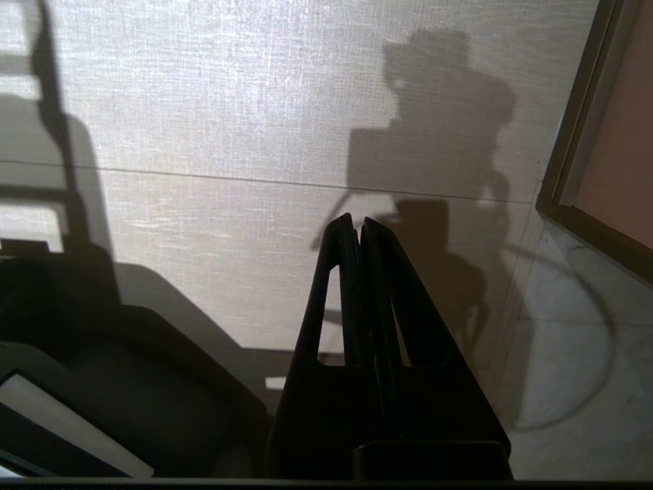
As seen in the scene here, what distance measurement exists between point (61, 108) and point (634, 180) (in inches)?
18.91

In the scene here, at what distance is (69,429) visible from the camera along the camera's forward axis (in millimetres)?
282

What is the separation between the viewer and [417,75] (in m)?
0.388

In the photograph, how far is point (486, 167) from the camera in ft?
1.367

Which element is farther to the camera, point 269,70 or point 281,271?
point 281,271

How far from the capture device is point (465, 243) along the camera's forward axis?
1.462ft

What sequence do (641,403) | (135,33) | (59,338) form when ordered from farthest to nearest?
(641,403) → (59,338) → (135,33)

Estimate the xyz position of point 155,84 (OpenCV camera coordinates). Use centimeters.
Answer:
(-15.3, -14.3, 39.6)

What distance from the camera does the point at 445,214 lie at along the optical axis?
43.4 centimetres

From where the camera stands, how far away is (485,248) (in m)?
0.447

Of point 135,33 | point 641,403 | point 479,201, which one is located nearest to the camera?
point 135,33

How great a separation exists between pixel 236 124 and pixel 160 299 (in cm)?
20.6

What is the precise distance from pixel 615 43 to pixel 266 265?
1.169ft

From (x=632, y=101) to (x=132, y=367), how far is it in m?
0.502

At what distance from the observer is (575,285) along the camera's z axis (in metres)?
0.463

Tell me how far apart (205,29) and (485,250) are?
13.09 inches

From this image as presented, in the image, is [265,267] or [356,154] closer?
[356,154]

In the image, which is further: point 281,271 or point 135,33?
point 281,271

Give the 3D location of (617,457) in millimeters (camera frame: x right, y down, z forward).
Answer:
(374, 272, 563)

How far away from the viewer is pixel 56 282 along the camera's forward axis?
1.553 ft

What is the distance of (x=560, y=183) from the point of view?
39.2 cm

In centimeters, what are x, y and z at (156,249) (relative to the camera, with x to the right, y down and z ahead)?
(-17.4, 0.4, 45.6)

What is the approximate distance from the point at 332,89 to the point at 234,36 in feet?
0.312
